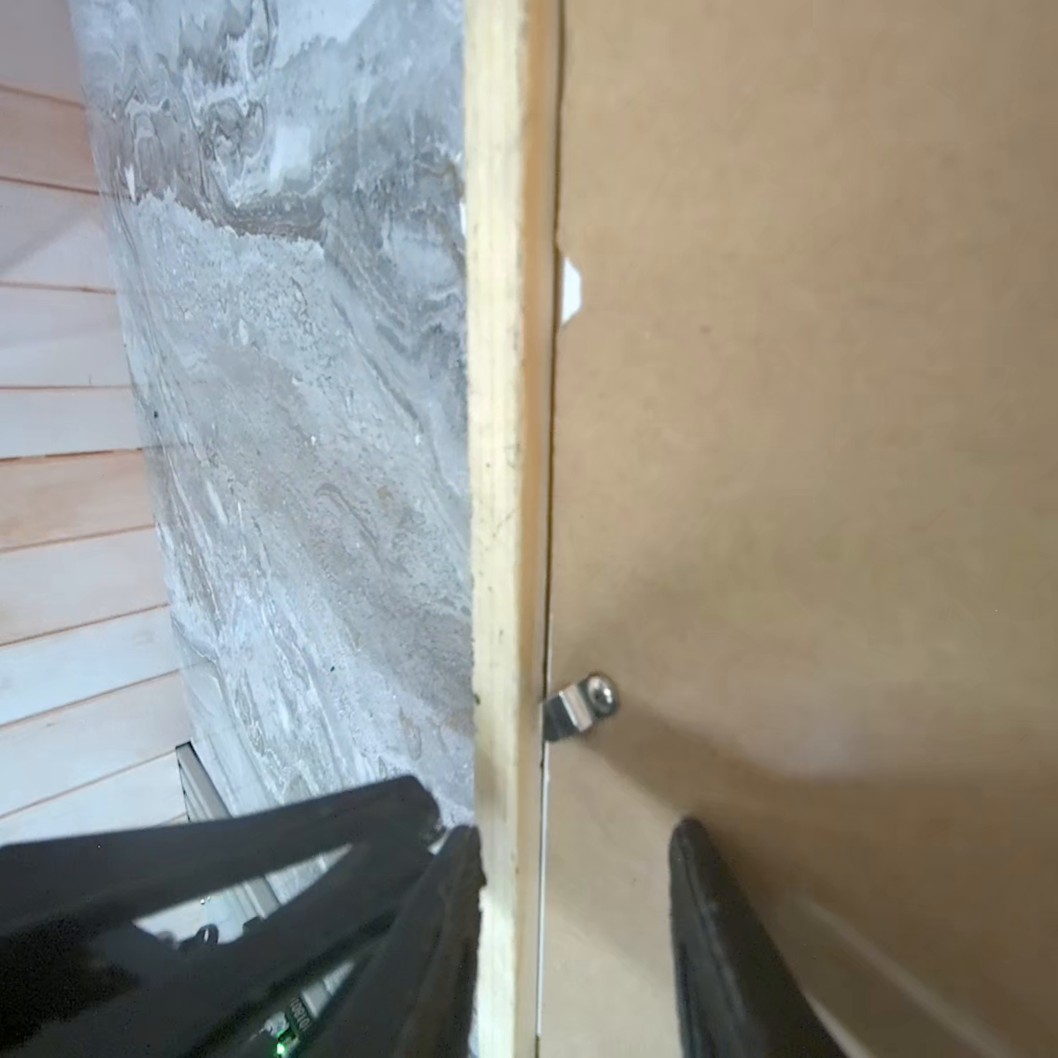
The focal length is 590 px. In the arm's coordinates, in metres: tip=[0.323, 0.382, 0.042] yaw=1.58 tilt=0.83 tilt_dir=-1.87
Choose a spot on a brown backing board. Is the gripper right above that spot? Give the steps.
Brown backing board: pixel (1006, 457)
Where the gripper would land: (629, 809)
Gap right in the image ≈ 0.047 m
Gap up in the image ≈ 0.064 m
Image right, in the arm's axes = (cos(yaw), sin(yaw)) = (cos(1.58), sin(1.58)) = (-0.009, 1.000)
Image up, in the arm's axes = (-sin(yaw), cos(yaw)) = (-1.000, -0.009)
Move = gap right * image right + gap up * image up = 0.047 * (-0.009, 1.000) + 0.064 * (-1.000, -0.009) = (-0.064, 0.046) m
Target = tip + move = (0.323, 0.382) + (-0.064, 0.046) = (0.259, 0.428) m
Distance to move = sqrt((-0.064)^2 + 0.046^2) = 0.079 m
Lined up (within 0.02 m)? 0.079 >= 0.02, so no
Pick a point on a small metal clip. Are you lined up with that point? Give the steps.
Small metal clip: pixel (583, 703)
Where the gripper would land: (629, 809)
Gap right in the image ≈ -0.010 m
Gap up in the image ≈ 0.015 m
Image right, in the arm's axes = (cos(yaw), sin(yaw)) = (cos(1.58), sin(1.58)) = (-0.009, 1.000)
Image up, in the arm's axes = (-sin(yaw), cos(yaw)) = (-1.000, -0.009)
Move = gap right * image right + gap up * image up = -0.010 * (-0.009, 1.000) + 0.015 * (-1.000, -0.009) = (-0.015, -0.010) m
Target = tip + move = (0.323, 0.382) + (-0.015, -0.010) = (0.308, 0.372) m
Distance to move = sqrt((-0.015)^2 + (-0.010)^2) = 0.018 m
Lined up (within 0.02 m)? 0.018 < 0.02, so yes
